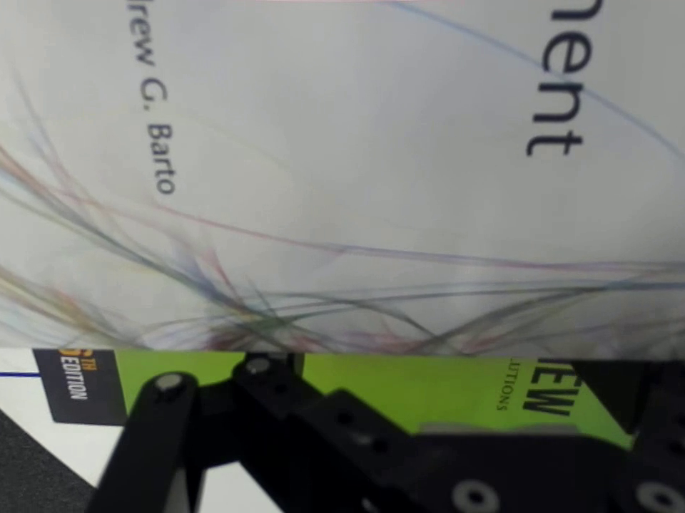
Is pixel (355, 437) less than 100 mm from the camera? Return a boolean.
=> true
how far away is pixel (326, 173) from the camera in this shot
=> That's 101 mm.
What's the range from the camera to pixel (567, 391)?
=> 173 mm, roughly.
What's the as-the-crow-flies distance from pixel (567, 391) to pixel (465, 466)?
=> I get 115 mm.
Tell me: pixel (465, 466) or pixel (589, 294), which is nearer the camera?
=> Pixel (465, 466), by the look of it.
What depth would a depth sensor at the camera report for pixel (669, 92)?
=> Roughly 91 mm.
